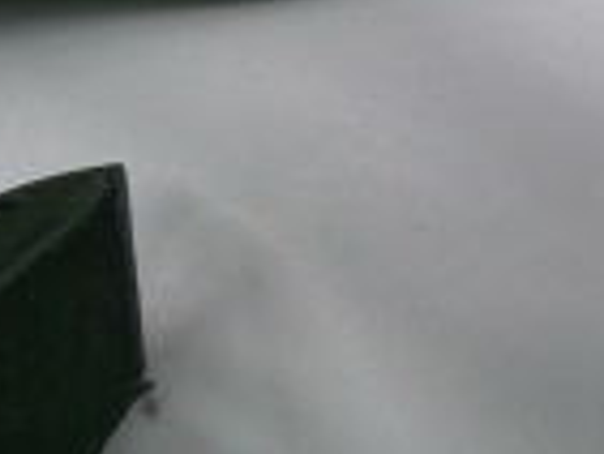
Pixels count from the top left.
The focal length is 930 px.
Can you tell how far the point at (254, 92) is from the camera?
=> 14.6 cm
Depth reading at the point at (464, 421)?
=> 12.5 cm
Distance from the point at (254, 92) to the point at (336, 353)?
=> 4.2 cm
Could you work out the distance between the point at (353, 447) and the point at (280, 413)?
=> 1.1 cm
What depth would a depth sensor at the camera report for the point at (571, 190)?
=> 12.9 cm
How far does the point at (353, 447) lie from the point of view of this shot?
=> 12.8 cm
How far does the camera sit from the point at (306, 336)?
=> 13.3 cm
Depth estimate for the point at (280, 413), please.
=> 13.1 cm
